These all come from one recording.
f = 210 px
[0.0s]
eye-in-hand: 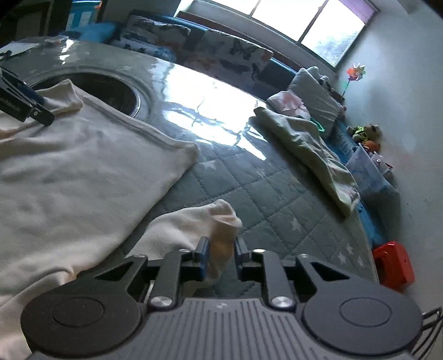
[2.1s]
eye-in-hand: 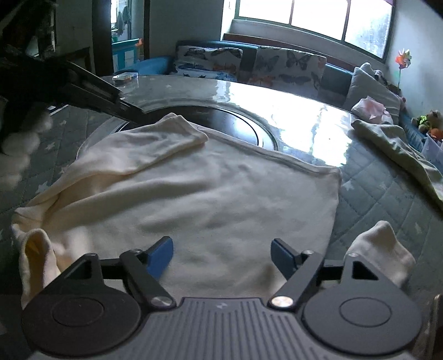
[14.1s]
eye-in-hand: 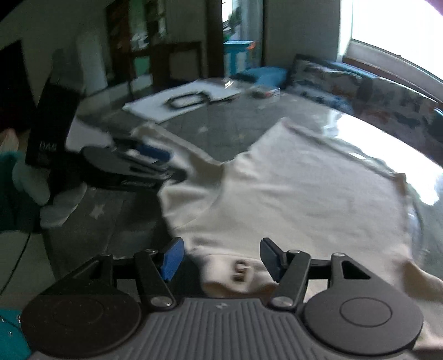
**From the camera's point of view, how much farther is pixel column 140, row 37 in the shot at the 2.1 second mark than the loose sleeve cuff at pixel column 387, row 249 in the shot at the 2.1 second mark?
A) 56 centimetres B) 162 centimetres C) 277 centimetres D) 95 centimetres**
C

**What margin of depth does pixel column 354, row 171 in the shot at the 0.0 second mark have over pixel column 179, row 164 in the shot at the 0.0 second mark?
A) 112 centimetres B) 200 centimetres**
A

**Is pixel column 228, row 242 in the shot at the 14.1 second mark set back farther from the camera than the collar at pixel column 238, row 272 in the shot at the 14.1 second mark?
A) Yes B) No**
A

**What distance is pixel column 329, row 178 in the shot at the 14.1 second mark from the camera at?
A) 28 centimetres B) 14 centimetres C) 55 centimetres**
A

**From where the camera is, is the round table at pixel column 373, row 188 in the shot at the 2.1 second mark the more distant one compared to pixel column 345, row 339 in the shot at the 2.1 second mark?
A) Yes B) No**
A

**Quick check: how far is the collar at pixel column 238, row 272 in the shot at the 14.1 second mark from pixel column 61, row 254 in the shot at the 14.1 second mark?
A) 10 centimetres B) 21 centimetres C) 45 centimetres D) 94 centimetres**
B

